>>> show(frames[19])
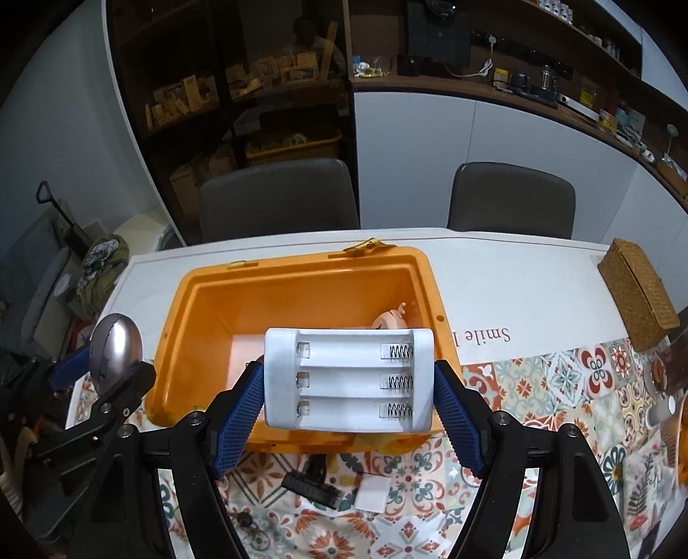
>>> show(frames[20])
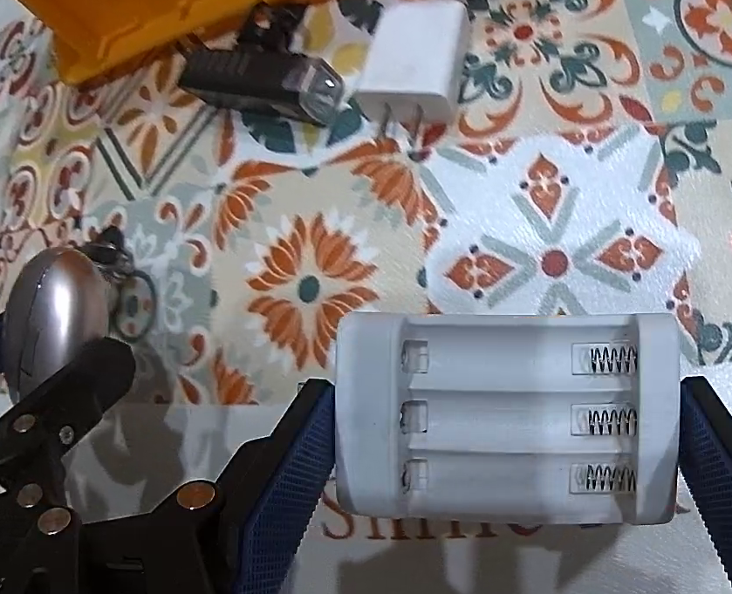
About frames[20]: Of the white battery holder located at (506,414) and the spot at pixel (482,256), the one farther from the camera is the spot at pixel (482,256).
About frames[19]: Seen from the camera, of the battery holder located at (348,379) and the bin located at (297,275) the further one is the bin.
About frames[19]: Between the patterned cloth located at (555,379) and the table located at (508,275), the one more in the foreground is the patterned cloth.
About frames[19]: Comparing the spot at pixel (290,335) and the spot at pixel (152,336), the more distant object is the spot at pixel (152,336).
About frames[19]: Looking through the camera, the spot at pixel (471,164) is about eighteen inches away.
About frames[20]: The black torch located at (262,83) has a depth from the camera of eight inches.
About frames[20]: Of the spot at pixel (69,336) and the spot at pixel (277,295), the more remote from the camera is the spot at pixel (277,295).
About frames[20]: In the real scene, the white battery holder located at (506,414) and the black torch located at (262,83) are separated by six inches, point to point.
